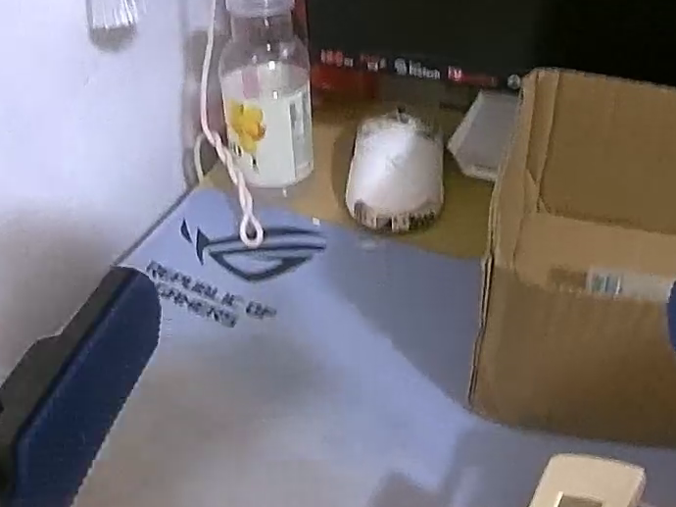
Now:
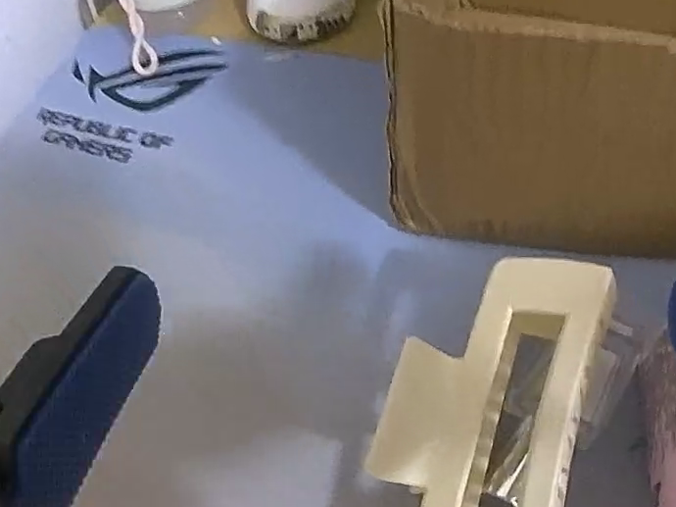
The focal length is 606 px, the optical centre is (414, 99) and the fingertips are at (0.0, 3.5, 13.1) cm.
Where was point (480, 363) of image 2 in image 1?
out of view
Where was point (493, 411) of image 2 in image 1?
out of view
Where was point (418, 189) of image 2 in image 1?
[494, 391]
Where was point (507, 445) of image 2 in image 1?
out of view
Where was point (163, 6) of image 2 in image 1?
[270, 184]
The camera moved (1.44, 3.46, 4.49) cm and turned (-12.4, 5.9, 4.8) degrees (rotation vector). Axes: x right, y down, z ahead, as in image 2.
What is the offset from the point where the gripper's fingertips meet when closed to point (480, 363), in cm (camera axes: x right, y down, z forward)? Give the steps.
Same point in image 1: out of view, so can't triangulate
Depth by eye ≈ 15.3 cm
Right of the camera ≈ 1.8 cm
Down from the camera ≈ 7.2 cm
From the fingertips = (right, down, depth) - fingertips = (1.8, 7.2, 15.3) - (0.0, 3.5, 13.1) = (1.8, 3.7, 2.2) cm
Is that point where the fingertips would close? no
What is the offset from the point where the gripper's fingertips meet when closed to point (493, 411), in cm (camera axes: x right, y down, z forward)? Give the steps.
Same point in image 1: out of view, so can't triangulate
Depth by eye ≈ 14.6 cm
Right of the camera ≈ 2.1 cm
Down from the camera ≈ 8.3 cm
From the fingertips = (right, down, depth) - fingertips = (2.1, 8.3, 14.6) - (0.0, 3.5, 13.1) = (2.1, 4.8, 1.5) cm
Is that point where the fingertips would close? no
